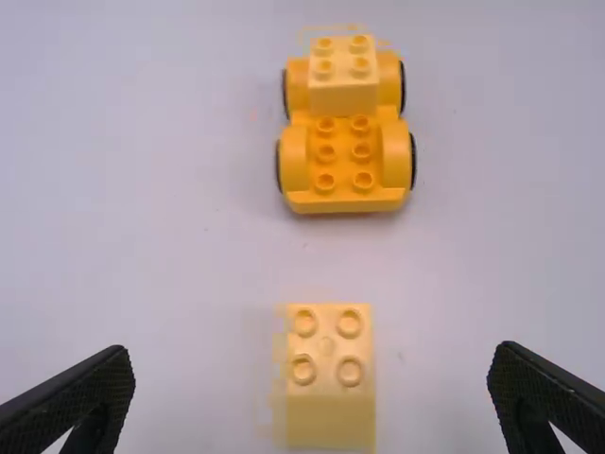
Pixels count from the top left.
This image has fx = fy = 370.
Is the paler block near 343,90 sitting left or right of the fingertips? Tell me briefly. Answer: Looks like right.
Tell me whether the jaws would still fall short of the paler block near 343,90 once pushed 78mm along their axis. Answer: Yes
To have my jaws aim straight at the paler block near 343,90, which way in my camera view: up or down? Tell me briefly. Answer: Go up.
